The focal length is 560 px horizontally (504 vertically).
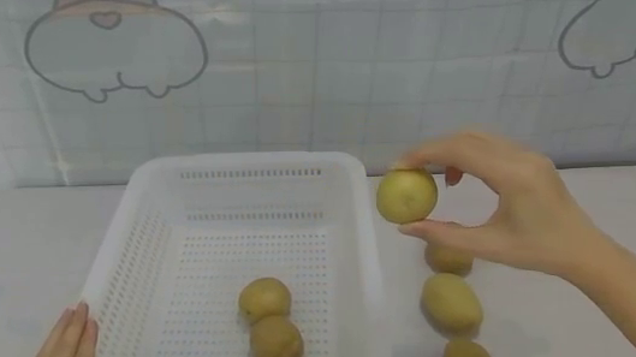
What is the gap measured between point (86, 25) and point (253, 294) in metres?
0.363

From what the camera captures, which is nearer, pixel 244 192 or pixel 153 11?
pixel 153 11

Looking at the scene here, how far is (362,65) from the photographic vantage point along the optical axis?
64.6cm

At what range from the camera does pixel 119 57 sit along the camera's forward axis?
0.613m

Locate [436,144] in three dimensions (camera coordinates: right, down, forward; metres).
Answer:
(0.077, -0.025, 0.370)

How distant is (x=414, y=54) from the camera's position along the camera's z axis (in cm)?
63.7

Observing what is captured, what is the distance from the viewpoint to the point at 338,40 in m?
0.617

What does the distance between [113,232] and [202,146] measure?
7.62 inches

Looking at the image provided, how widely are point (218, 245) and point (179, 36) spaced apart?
10.93 inches

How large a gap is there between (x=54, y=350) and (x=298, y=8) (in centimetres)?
41.6

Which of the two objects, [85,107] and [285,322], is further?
[85,107]

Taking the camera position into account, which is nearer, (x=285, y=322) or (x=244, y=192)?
(x=285, y=322)

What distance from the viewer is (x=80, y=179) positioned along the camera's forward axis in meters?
0.782

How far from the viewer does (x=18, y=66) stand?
621mm

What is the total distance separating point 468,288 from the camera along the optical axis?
2.003 ft

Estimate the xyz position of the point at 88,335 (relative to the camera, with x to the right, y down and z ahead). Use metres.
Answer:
(-0.189, 0.140, 0.480)

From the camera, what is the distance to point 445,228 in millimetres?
379

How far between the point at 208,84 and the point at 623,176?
569 millimetres

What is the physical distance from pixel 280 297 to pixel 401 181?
0.259 meters

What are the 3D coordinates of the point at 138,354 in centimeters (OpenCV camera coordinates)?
(-17.5, 18.6, 57.4)

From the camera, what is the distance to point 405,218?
38.0cm
